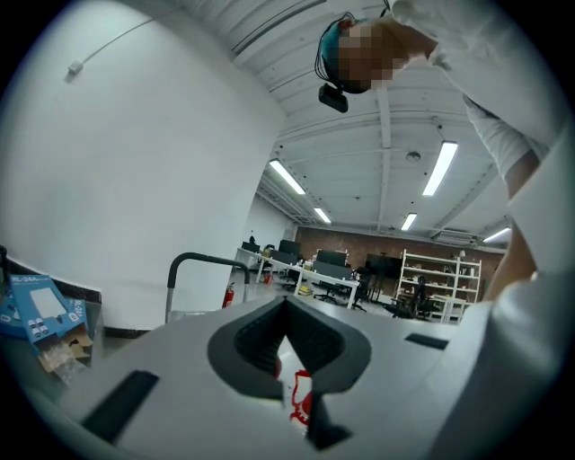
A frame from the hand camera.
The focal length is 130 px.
I'd like the distance from the camera to pixel x=314, y=172. Use m. Reply in plain English. Pixel x=314, y=172 lies at roughly 2.79 m from the camera.
whether pixel x=340, y=206 is farther from the viewer than pixel x=313, y=163
(yes/no) yes
Judge whether pixel x=344, y=296 lies more than 7 m away from the camera. (yes/no) no
Which is closer to the camera if you compare pixel x=302, y=145 and pixel x=367, y=233? Reply in plain English. Of pixel x=302, y=145 and pixel x=367, y=233, the one in front from the camera's view is pixel x=302, y=145.
So how far away from us is pixel x=234, y=280 in this picture in m? Reply in plain English. Measured from the camera, pixel x=234, y=280 is 2.84 m away.
